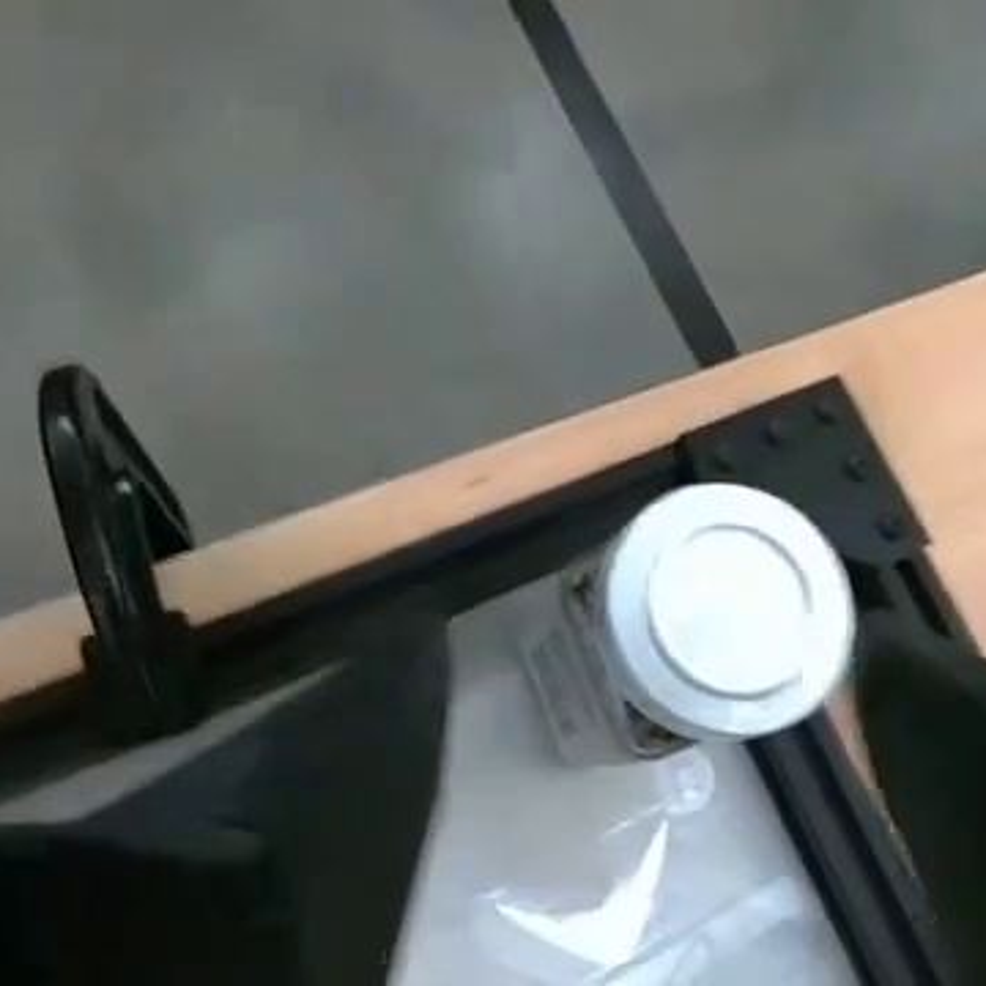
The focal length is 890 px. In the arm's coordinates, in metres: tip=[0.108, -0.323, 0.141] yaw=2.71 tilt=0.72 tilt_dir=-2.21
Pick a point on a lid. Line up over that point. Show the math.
Lid: at (729, 598)
Spot straight below the gripper: (516, 736)
Offset right in the picture ≈ 0.023 m
Offset up in the picture ≈ 0.016 m
Picture right, in the arm's axes = (cos(yaw), sin(yaw)) = (cos(2.71), sin(2.71)) = (-0.908, 0.418)
Picture up, in the arm's axes = (-sin(yaw), cos(yaw)) = (-0.418, -0.908)
Move = offset right × picture right + offset up × picture up = 0.023 × (-0.908, 0.418) + 0.016 × (-0.418, -0.908) = (-0.028, -0.005) m
Goal = tip + move = (0.108, -0.323) + (-0.028, -0.005) = (0.080, -0.328) m
Length of the move = √((-0.028)² + (-0.005)²) = 0.028 m
Lined up already (within 0.02 m)? 0.028 ≥ 0.02, so no
